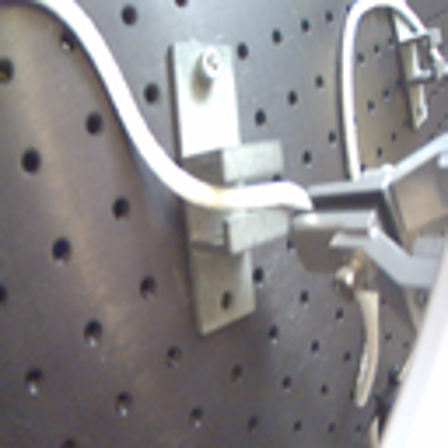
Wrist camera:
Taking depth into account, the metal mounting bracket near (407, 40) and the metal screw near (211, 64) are 7.6 inches apart.
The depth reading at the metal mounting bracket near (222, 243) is 5.0 inches.
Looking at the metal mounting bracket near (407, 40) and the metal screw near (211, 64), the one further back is the metal mounting bracket.
